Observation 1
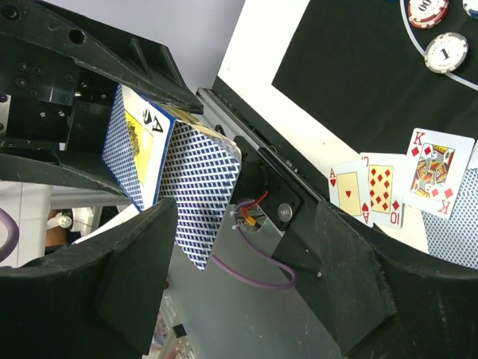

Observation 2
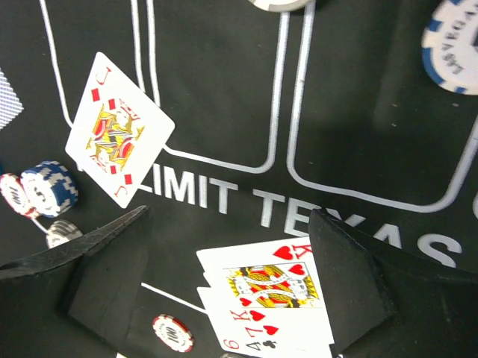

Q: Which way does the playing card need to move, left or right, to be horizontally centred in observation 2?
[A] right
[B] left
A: [A]
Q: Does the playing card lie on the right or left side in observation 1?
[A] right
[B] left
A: [A]
